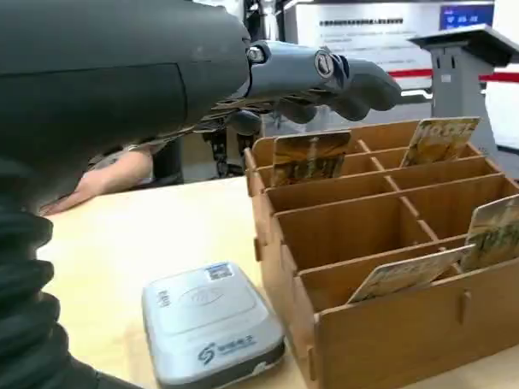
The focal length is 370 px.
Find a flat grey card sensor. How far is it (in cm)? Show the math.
Position in the image: (207, 330)
Opposite edges: (149, 348), (267, 307)
Size in pixels = √((267 − 149)² + (348 − 307)²) = 125 px
Real size ≈ 8.2 cm
Distance from the camera = focal length × real size ÷ size in pixels = 370 × 8.2 ÷ 125 = 24.3 cm
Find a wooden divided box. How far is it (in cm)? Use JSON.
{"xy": [450, 300], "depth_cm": 21.9}
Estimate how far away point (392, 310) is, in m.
0.207
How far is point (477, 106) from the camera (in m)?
1.361
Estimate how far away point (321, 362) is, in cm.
20.1
